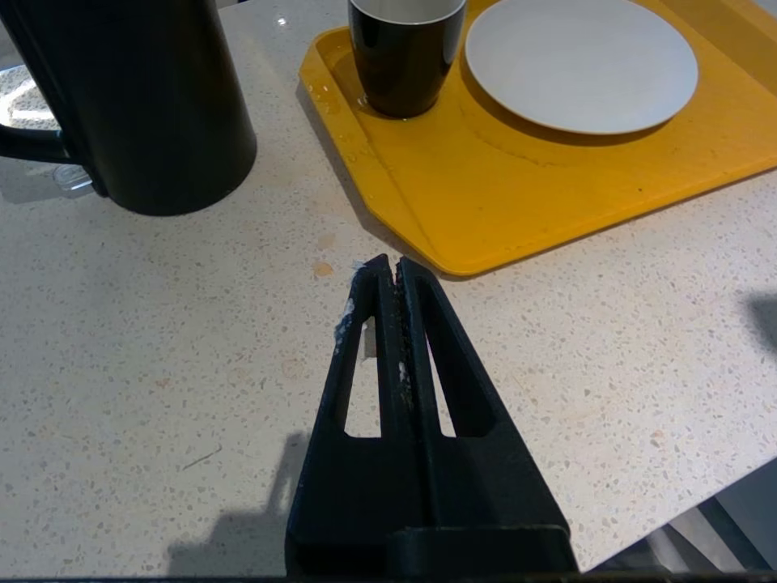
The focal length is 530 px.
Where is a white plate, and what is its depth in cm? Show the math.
Location: (583, 63)
Opposite edges: (469, 67), (697, 67)
Size in pixels = 697 − 469 = 228 px
Actual size ≈ 19.7 cm
Depth = focal length × actual size / size in pixels = 530 × 19.7 / 228 = 45.8 cm
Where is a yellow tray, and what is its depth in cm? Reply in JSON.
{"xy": [490, 187], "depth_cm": 41.9}
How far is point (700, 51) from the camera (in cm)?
49.5
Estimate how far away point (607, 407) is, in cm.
32.8
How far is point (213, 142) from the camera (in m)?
0.383
